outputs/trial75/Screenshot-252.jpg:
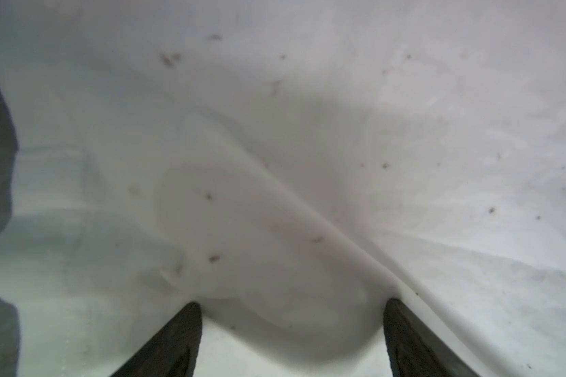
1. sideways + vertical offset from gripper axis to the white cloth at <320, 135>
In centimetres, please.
right by 1.2 centimetres and up by 6.6 centimetres
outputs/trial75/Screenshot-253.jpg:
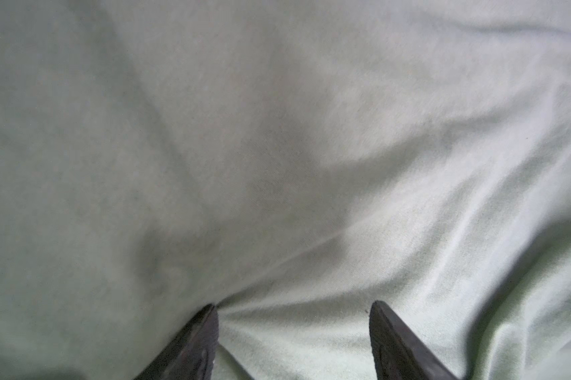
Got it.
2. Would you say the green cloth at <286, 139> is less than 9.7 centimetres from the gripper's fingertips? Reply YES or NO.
YES
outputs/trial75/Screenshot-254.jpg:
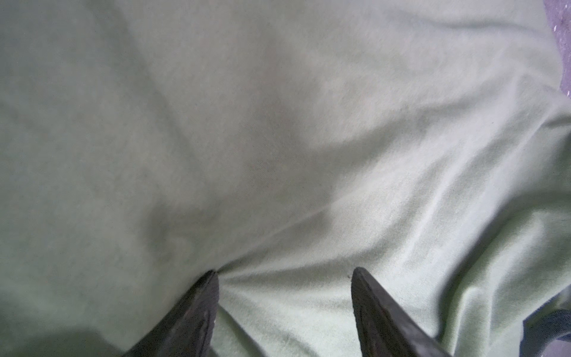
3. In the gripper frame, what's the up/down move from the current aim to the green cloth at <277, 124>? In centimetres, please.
up by 6.3 centimetres
